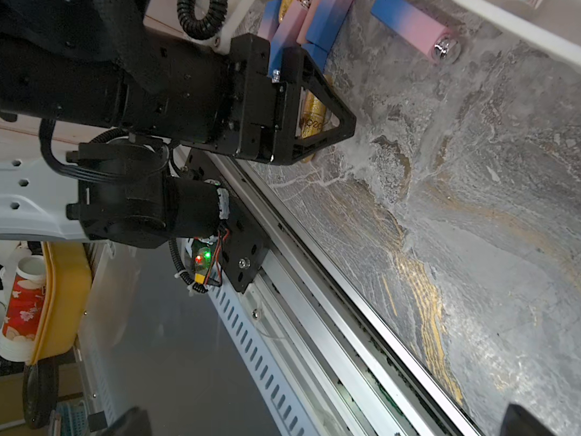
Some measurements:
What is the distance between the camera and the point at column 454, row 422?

22.6 cm from the camera.

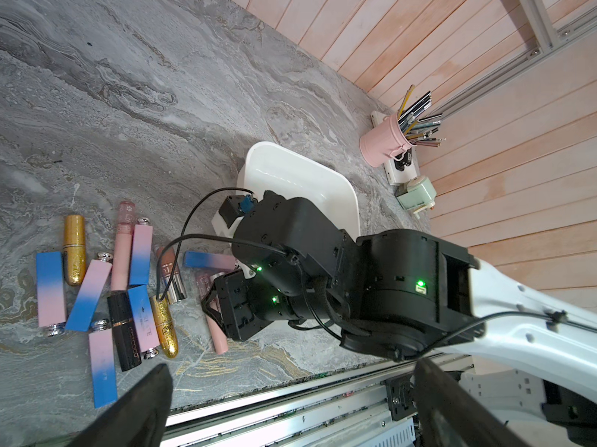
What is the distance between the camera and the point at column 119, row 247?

29.0 cm from the camera.

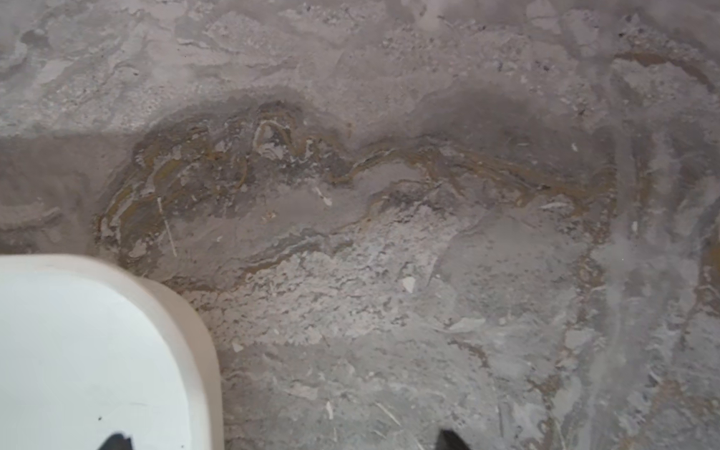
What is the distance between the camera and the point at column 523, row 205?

21.5 cm from the camera.

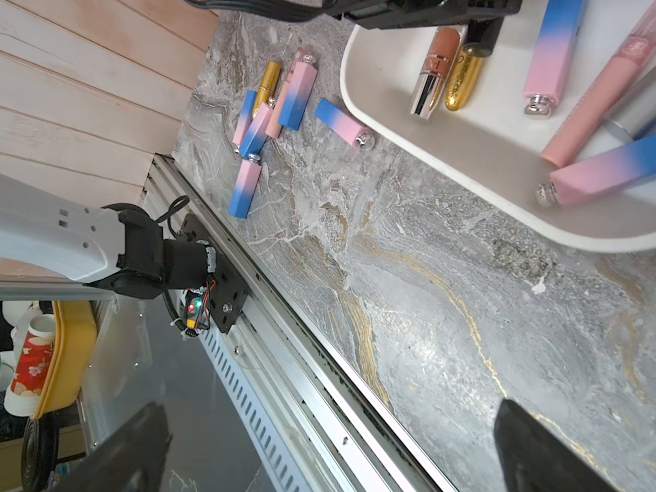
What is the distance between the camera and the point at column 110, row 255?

33.6 cm from the camera.

